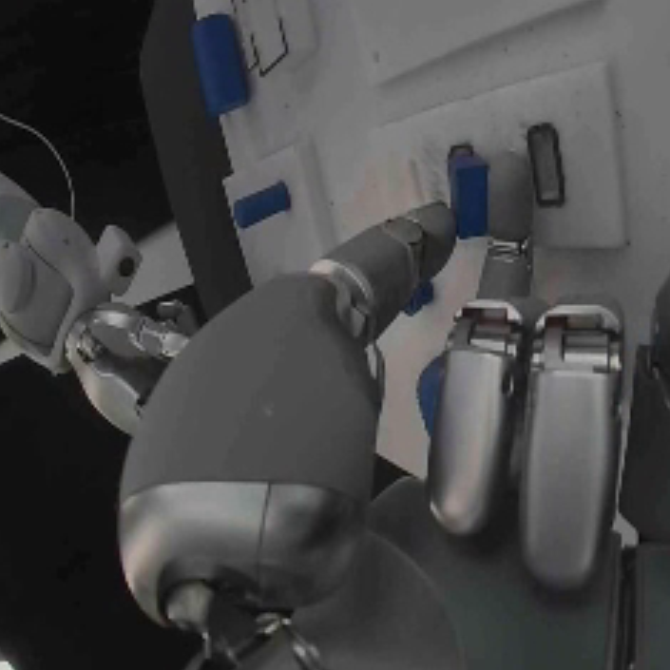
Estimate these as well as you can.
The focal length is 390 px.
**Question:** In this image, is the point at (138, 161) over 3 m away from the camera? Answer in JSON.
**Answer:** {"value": false}

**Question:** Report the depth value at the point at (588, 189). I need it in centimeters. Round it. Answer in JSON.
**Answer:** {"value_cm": 10}

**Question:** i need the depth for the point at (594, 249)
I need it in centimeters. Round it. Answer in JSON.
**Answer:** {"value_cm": 11}

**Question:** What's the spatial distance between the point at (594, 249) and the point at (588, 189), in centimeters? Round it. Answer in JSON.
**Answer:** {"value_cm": 2}

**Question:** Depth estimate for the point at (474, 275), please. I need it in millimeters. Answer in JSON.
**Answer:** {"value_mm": 165}

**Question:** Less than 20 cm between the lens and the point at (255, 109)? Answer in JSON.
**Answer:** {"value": false}

